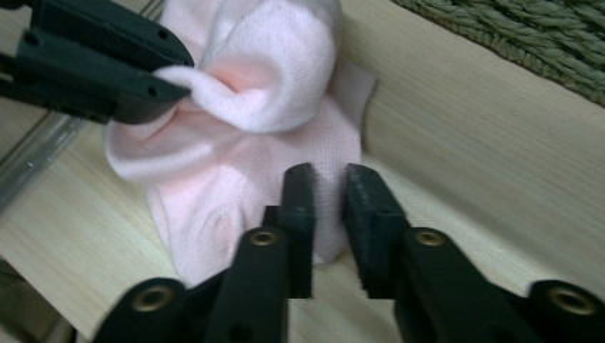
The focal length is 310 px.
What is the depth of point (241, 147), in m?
0.10
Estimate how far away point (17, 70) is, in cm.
7.2
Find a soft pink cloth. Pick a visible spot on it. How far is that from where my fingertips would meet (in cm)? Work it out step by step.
Where the fingertips would meet: pixel (326, 195), depth ~ 11.2 cm
Soft pink cloth: pixel (267, 117), depth ~ 8.3 cm
Forward = object depth - fingertip depth = 8.3 - 11.2 = -2.9 cm
Right of the fingertips ~ -1.8 cm
Down from the fingertips ~ -2.3 cm
Straight-line distance = sqrt(forward**2 + right**2 + down**2) = sqrt((-2.9)**2 + (-1.8)**2 + (-2.3)**2) = 4.1 cm
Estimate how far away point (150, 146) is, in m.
0.10
